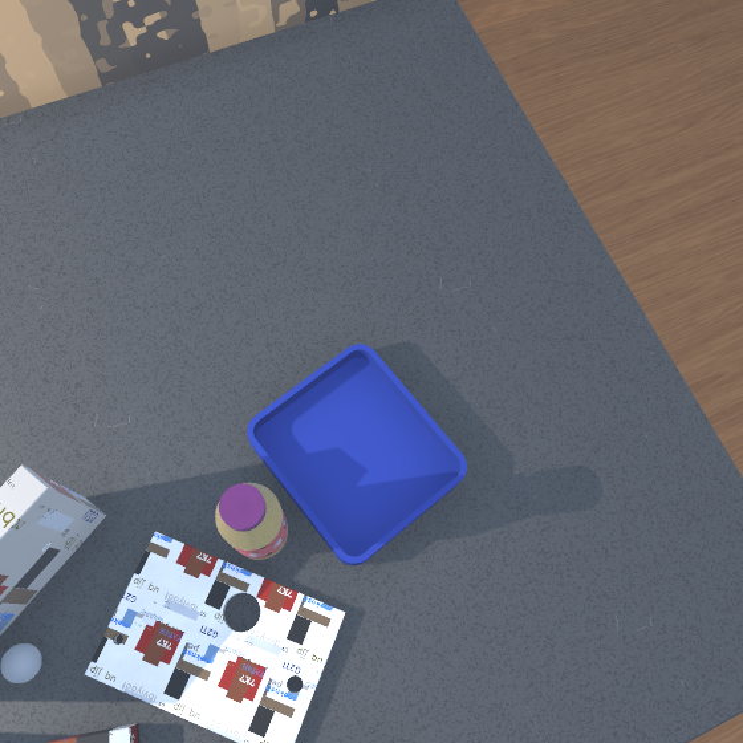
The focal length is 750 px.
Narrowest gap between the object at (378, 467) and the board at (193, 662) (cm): 3.5 centimetres
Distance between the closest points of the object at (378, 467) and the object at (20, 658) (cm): 22.1 centimetres
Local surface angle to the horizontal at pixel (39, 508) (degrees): 89 deg
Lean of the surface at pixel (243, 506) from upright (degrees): 90 deg
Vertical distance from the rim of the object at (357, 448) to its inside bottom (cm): 2.0 centimetres
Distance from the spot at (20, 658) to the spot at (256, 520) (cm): 22.9 centimetres
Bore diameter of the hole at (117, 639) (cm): 0.8 centimetres
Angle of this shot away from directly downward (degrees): 19 deg
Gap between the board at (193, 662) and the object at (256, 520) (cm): 1.0 centimetres
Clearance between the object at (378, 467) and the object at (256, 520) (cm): 1.3 centimetres
